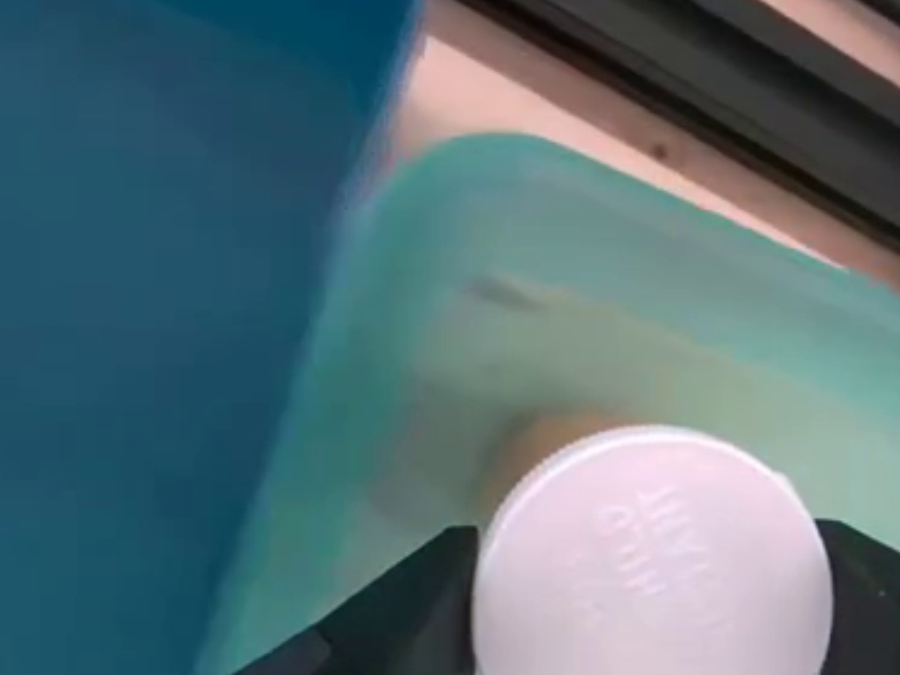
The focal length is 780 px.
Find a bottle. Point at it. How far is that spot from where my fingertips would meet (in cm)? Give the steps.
Where the fingertips would meet: at (628, 547), depth ≈ 10.9 cm
Bottle: at (652, 601), depth ≈ 9.3 cm
Forward = object depth - fingertip depth = 9.3 - 10.9 = -1.6 cm
Right of the fingertips ≈ 0.1 cm
Down from the fingertips ≈ 0.4 cm
Total distance = √(forward² + right² + down²) = √((-1.6)² + 0.1² + 0.4²) = 1.7 cm
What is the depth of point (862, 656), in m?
0.086
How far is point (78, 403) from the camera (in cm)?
14.7
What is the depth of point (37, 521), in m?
0.148
